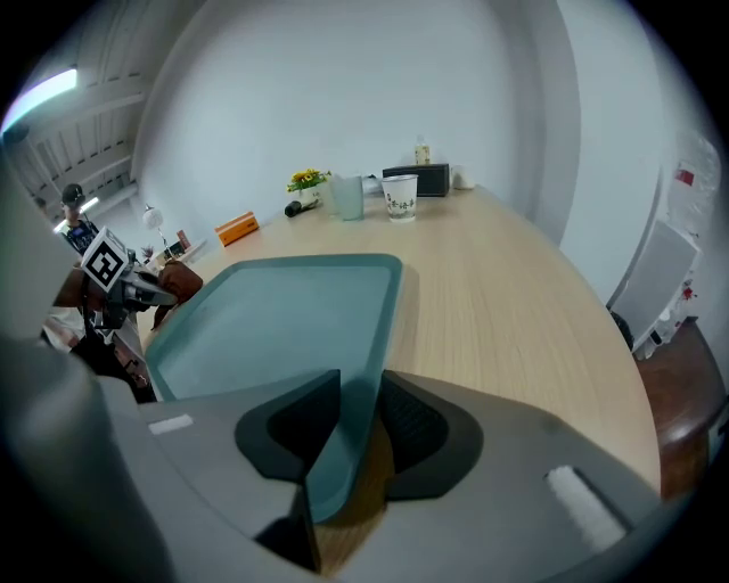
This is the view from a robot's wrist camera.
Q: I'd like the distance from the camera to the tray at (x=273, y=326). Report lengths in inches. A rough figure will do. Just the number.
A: 6
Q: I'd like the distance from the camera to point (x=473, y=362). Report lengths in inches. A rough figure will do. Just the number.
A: 4
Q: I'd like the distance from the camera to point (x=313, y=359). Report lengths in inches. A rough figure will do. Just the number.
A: 5
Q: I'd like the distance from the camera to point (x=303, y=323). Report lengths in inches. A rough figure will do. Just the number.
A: 6
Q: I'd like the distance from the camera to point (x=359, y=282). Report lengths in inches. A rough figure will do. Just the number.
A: 8
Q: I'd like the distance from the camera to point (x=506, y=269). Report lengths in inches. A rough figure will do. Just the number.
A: 7
